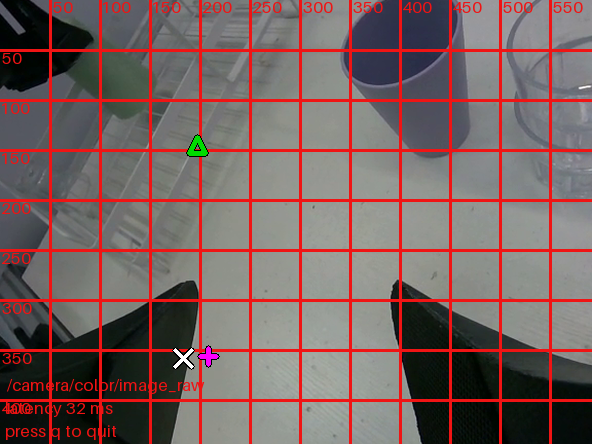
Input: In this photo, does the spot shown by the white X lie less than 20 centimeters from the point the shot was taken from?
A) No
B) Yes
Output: B)
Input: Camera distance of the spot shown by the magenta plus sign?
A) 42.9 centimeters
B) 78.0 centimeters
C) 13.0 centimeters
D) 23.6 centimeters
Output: A)
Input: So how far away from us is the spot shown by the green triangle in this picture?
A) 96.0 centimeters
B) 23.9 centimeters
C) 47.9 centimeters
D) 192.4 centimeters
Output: C)
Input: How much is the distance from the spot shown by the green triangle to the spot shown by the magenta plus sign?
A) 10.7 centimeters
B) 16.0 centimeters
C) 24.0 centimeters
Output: C)
